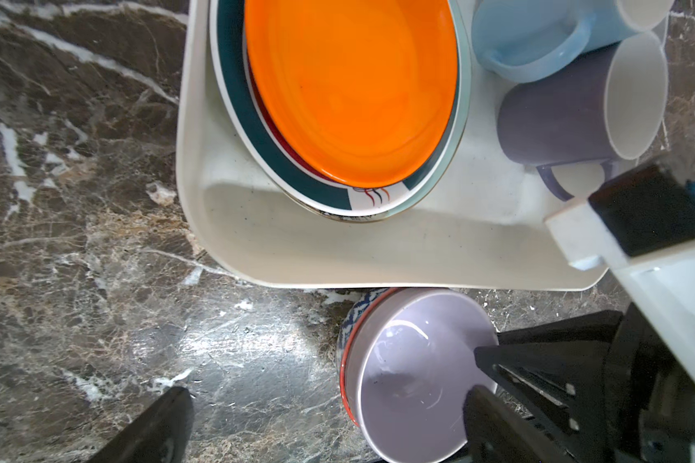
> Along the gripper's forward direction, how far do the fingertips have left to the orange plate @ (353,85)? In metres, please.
0.145 meters
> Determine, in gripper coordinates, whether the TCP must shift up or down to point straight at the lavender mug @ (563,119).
Up
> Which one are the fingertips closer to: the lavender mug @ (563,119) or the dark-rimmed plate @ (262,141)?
The dark-rimmed plate
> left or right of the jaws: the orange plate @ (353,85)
Right
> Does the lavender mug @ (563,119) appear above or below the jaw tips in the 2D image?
Above
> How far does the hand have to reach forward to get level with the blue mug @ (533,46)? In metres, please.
0.187 meters
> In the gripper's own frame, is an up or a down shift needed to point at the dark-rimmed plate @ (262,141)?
Up
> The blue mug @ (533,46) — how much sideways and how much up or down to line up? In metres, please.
0.160 meters to the right, 0.121 meters up
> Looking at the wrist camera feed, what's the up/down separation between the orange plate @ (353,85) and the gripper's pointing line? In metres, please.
0.095 meters up
